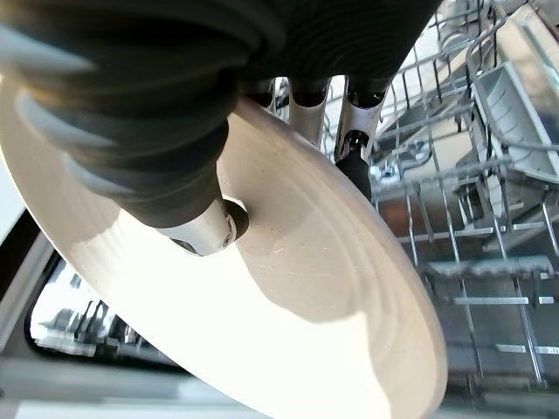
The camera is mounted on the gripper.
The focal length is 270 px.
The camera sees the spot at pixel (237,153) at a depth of 124 millimeters.
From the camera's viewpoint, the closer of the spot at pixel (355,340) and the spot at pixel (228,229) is the spot at pixel (228,229).
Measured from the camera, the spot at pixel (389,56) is 78 millimeters away.
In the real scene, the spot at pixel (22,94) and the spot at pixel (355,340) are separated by 155 millimeters, point to point.
